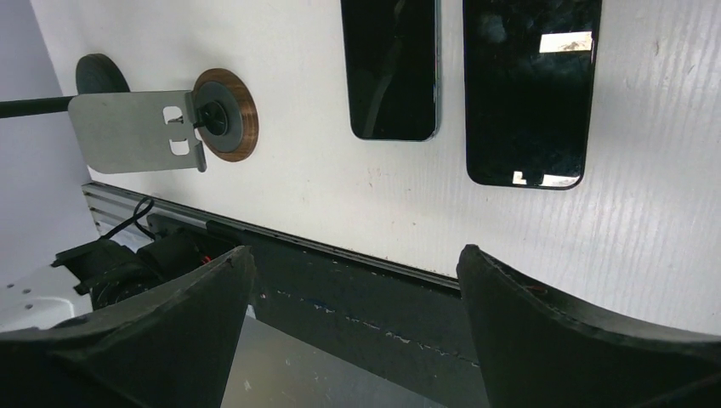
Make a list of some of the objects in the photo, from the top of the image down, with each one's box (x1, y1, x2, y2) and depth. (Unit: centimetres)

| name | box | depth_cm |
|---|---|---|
| black smartphone | [341, 0, 438, 141] | 25.3 |
| black smartphone | [463, 0, 601, 190] | 21.4 |
| black round disc | [76, 54, 129, 94] | 46.0 |
| round wooden disc | [193, 68, 258, 162] | 34.7 |
| black round disc | [194, 81, 243, 153] | 36.2 |
| gray metal bracket | [68, 91, 207, 173] | 30.6 |

